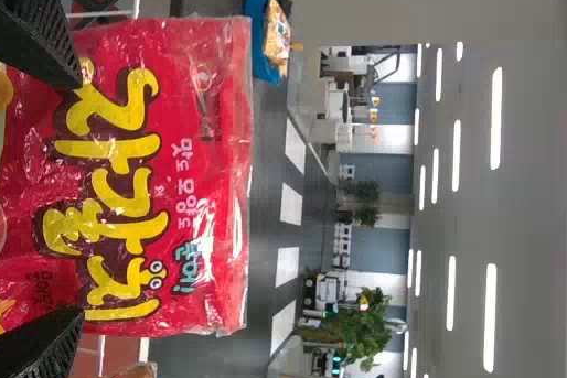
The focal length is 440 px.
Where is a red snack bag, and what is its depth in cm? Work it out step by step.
Position in the image: (124, 171)
Edge pixels: (110, 333), (121, 23)
Span in the image = sqrt((121 - 110)^2 + (333 - 23)^2) = 310 px
Physical span ≈ 14.4 cm
Depth = focal length * physical span / span in the image = 440 * 14.4 / 310 = 20.4 cm
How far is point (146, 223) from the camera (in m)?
0.19
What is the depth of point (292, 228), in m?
6.61
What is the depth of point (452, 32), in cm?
192.0
